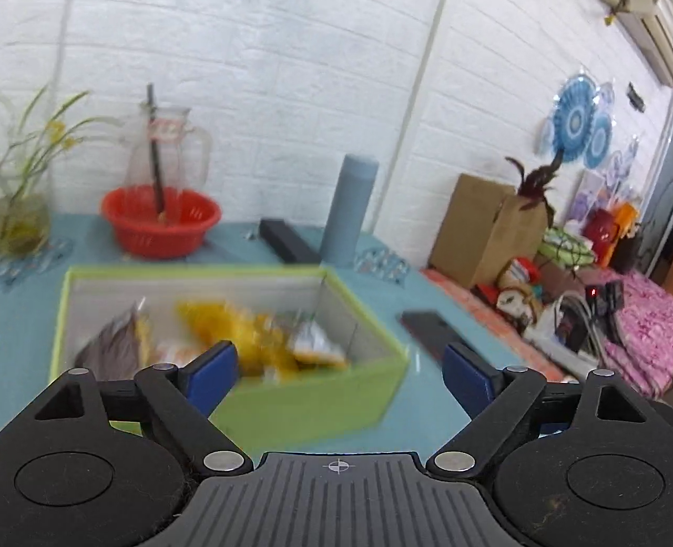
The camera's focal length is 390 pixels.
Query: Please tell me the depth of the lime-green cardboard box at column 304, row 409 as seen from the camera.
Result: The depth is 29.6 centimeters.
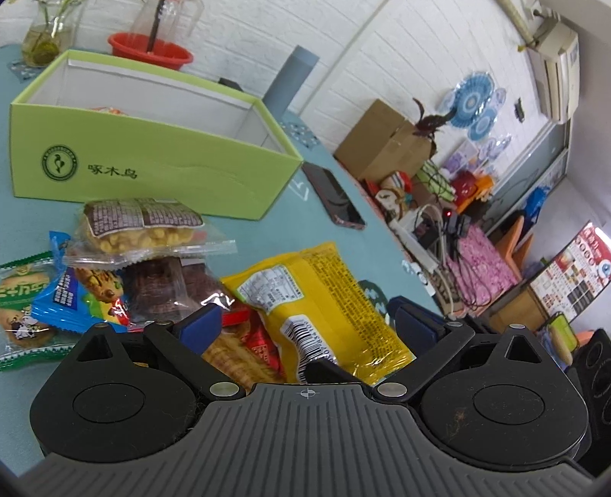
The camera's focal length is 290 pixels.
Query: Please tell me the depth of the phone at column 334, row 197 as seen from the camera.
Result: The depth is 48.7 centimeters.
